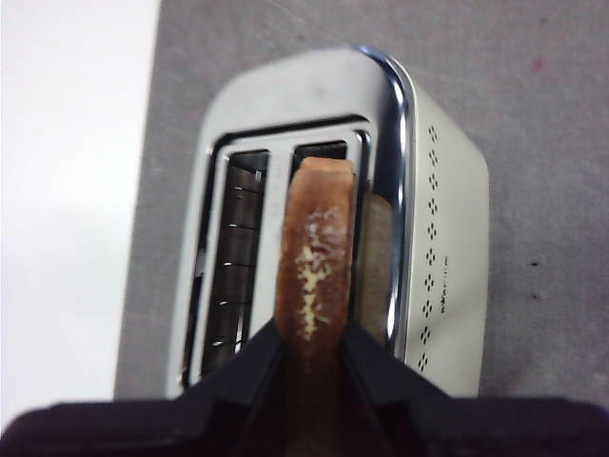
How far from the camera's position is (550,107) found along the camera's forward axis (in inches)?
13.40

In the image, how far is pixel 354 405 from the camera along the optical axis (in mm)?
92

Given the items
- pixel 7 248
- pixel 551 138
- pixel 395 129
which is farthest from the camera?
pixel 7 248

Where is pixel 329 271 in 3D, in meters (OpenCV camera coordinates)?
(0.004, 0.010, 0.101)

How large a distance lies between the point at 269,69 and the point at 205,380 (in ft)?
0.752

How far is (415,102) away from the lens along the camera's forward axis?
0.736 ft

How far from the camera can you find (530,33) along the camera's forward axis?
0.356 metres

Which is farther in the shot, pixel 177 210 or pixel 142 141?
pixel 142 141

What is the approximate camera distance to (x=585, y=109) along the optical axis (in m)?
0.326

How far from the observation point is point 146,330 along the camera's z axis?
1.967ft

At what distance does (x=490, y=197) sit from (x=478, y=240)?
0.067 meters

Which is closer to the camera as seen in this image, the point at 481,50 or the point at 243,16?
the point at 481,50

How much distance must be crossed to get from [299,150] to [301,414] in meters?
0.175

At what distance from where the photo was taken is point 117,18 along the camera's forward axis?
623mm

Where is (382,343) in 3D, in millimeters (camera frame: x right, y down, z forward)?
(33, 54, 204)

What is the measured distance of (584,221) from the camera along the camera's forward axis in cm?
31.7

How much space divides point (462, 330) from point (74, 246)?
20.07 inches

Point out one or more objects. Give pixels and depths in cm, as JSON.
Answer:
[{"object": "slice", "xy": [314, 268], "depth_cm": 10.1}]
